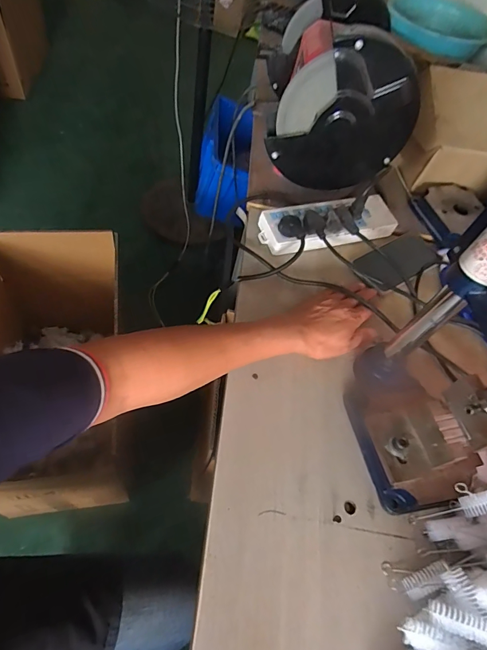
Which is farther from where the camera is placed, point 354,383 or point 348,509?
point 354,383

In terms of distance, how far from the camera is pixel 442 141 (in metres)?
0.764

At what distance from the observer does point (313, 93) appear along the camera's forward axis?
23.75 inches

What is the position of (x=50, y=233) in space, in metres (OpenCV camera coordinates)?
(-0.453, -0.213, 0.867)

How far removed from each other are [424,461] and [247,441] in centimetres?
19.8

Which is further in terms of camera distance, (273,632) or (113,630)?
(113,630)

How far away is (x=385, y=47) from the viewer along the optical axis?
55.6 cm

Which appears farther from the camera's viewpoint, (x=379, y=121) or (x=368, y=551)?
(x=379, y=121)

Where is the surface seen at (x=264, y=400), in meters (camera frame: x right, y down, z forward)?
(0.026, 0.097, 0.485)

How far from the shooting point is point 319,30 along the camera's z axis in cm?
68.6

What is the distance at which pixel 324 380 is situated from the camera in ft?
1.713

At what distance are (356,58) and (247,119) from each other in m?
0.730

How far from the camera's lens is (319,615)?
1.180 feet

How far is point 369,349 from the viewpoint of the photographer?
0.531 meters

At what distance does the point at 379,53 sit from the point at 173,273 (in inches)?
40.75

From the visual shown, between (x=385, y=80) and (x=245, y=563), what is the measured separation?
0.662m

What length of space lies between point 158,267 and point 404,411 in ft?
3.952

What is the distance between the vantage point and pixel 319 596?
1.213ft

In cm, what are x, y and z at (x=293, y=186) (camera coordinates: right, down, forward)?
(8.8, -25.3, 72.3)

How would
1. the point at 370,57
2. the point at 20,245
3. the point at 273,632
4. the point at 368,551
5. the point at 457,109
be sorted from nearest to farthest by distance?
the point at 273,632 < the point at 368,551 < the point at 370,57 < the point at 457,109 < the point at 20,245

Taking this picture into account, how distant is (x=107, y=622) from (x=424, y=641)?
1.210 feet

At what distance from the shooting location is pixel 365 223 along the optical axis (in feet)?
2.277

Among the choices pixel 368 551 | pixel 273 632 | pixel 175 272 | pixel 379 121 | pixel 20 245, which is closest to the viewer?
pixel 273 632
